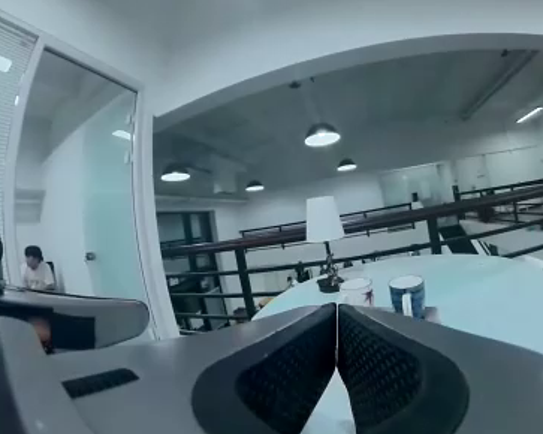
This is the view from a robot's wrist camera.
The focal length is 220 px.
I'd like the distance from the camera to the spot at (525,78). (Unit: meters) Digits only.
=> 2.2
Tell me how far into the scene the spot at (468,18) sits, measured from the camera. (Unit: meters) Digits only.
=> 0.8
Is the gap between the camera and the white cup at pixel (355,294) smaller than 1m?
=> yes
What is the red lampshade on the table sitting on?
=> The lampshade is white, not red, and it sits on a dark lamp base.
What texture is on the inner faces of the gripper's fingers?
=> They have a dark, bumpy grid-like texture.
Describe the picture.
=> A gripper faces a pale round table with a small lamp and cups, beside dark railings in a white indoor space with hanging lights and a person seated behind a glass door at left.
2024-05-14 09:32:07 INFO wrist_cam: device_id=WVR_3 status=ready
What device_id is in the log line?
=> The device_id is WVR_3.
